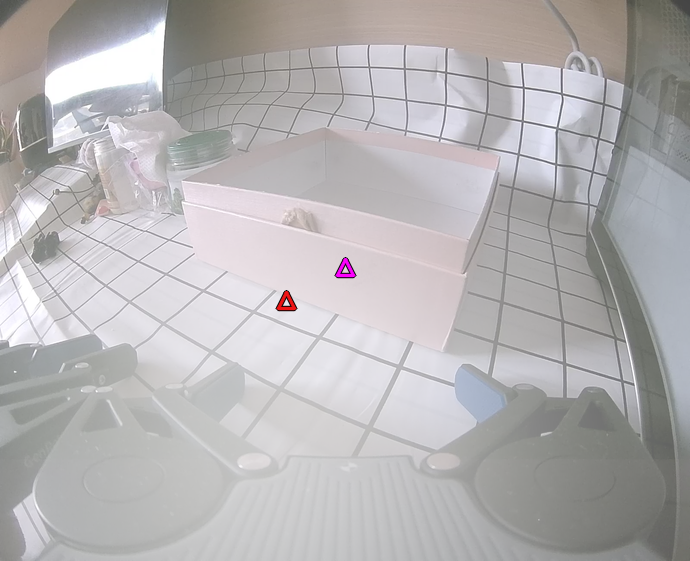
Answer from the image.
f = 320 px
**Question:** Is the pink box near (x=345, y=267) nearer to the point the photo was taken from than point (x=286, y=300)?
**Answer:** Yep

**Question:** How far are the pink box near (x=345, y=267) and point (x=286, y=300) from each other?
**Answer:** 55 millimeters

